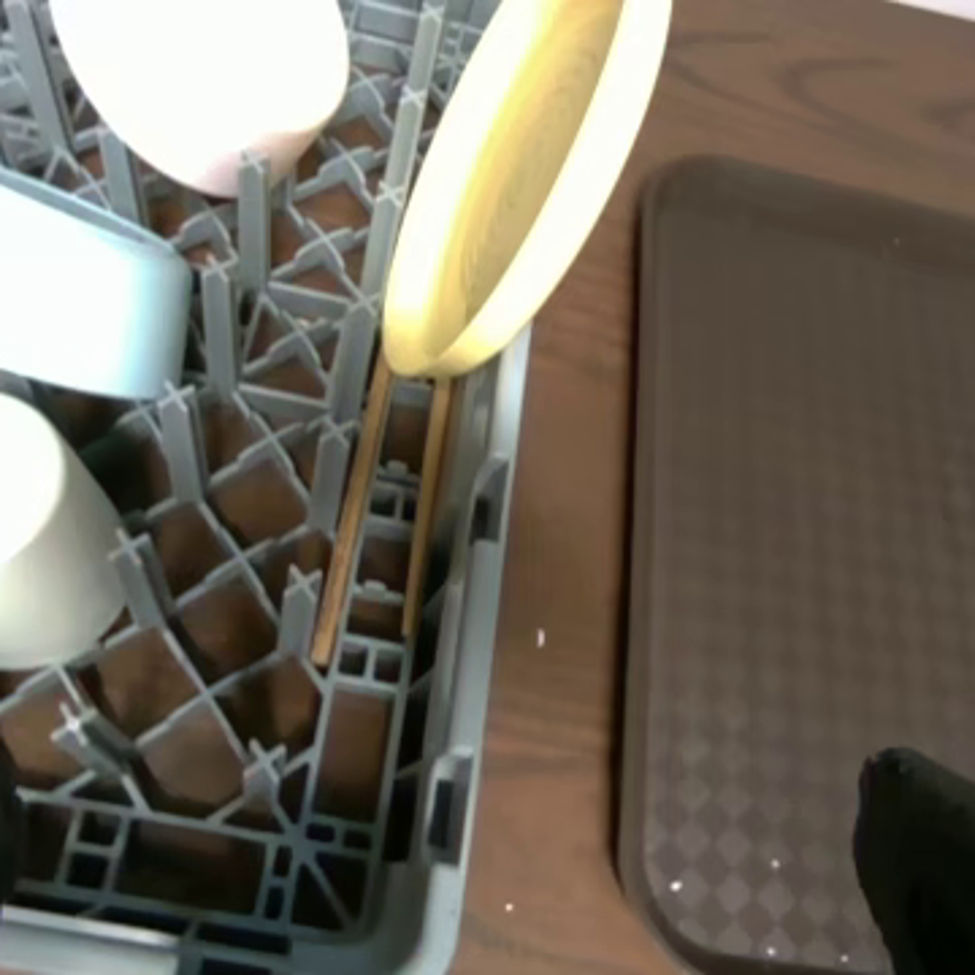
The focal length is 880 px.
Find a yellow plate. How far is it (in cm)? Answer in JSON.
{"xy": [545, 109], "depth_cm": 34.6}
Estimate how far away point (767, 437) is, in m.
0.432
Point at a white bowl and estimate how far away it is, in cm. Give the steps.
Location: (209, 77)
Opposite edges: (90, 98), (342, 98)
Size in the image = 342 − 90 = 252 px
True size ≈ 9.4 cm
Depth = focal length × true size / size in the image = 880 × 9.4 / 252 = 32.8 cm
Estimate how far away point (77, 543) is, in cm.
26.9
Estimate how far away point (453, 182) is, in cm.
37.9
